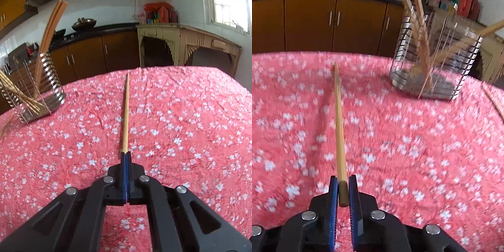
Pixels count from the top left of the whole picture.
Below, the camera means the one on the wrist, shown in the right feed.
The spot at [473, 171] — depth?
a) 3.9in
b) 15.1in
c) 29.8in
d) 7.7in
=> d
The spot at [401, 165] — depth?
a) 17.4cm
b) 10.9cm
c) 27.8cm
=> a
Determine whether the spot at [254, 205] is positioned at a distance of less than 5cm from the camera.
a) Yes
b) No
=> b
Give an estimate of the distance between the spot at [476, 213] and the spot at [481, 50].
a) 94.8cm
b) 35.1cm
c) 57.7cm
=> a
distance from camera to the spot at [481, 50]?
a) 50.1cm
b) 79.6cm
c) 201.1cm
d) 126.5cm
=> b
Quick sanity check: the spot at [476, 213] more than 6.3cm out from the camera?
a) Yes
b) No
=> a
